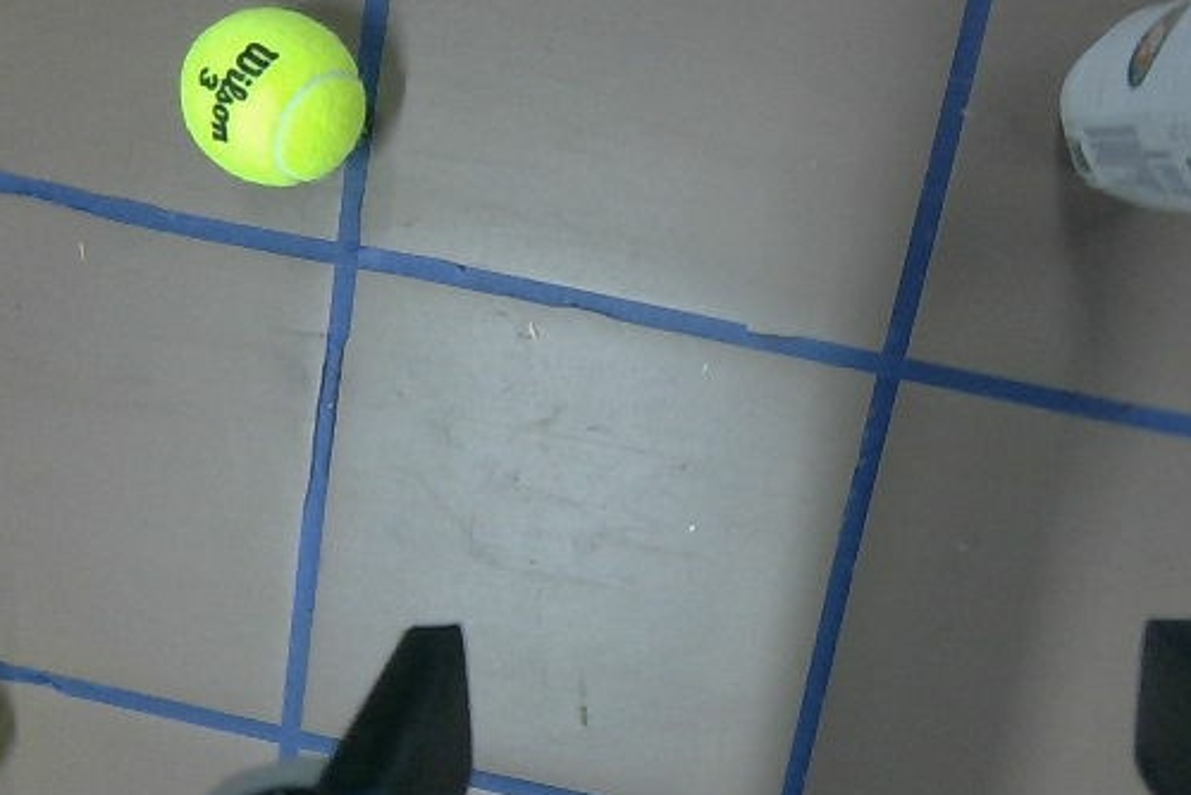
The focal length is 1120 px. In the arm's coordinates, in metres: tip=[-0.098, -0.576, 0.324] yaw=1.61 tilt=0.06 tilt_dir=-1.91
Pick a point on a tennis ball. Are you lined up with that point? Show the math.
Tennis ball: pixel (275, 106)
Where the gripper would land: (805, 330)
Gap right in the image ≈ -0.191 m
Gap up in the image ≈ 0.092 m
Image right, in the arm's axes = (cos(yaw), sin(yaw)) = (cos(1.61), sin(1.61)) = (-0.039, 0.999)
Image up, in the arm's axes = (-sin(yaw), cos(yaw)) = (-0.999, -0.039)
Move = gap right · image right + gap up · image up = -0.191 · (-0.039, 0.999) + 0.092 · (-0.999, -0.039) = (-0.084, -0.194) m
New position = tip + move = (-0.098, -0.576) + (-0.084, -0.194) = (-0.182, -0.770) m
Distance to move = √((-0.084)² + (-0.194)²) = 0.211 m
Lined up (within 0.02 m)? 0.211 ≥ 0.02, so no
